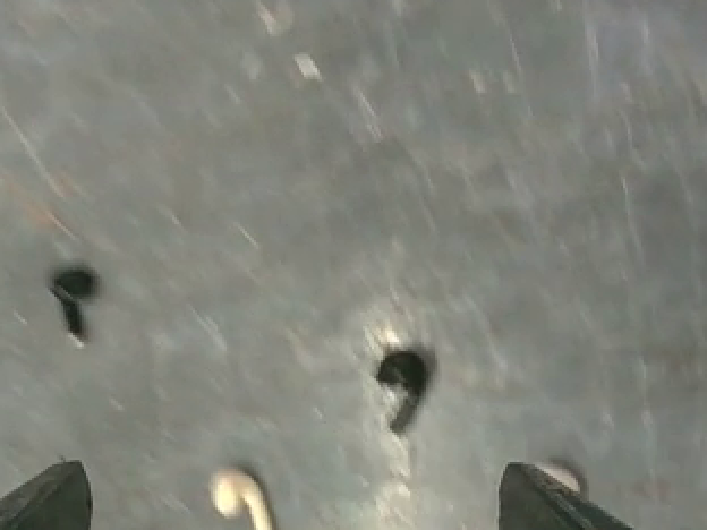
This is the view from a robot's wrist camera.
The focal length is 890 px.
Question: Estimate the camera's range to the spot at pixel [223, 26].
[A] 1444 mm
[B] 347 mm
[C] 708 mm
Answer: [B] 347 mm

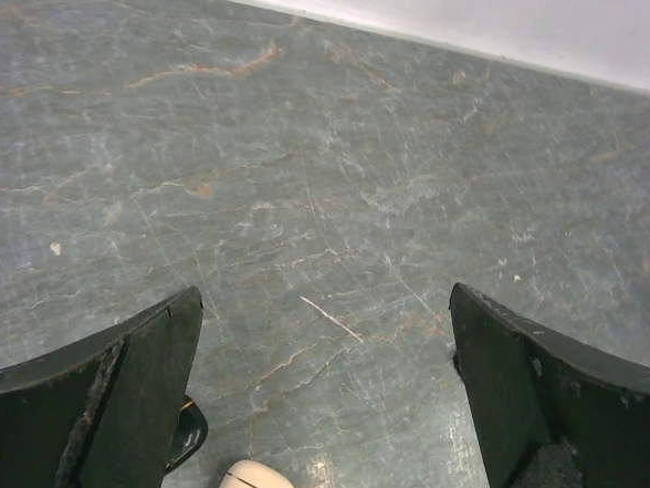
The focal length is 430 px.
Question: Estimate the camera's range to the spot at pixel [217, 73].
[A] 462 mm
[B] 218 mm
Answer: [A] 462 mm

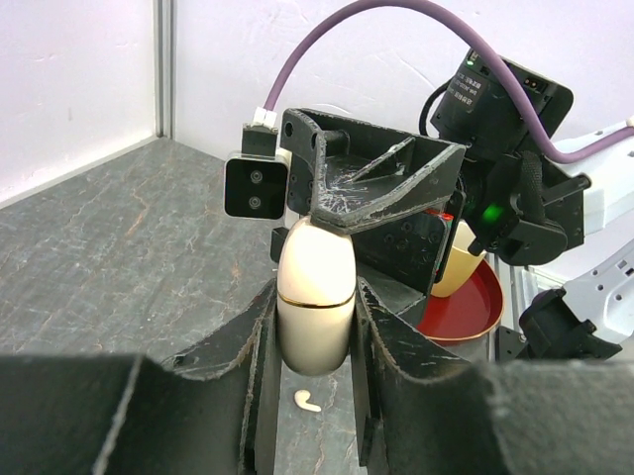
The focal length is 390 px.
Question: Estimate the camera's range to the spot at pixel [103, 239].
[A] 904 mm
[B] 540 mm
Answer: [B] 540 mm

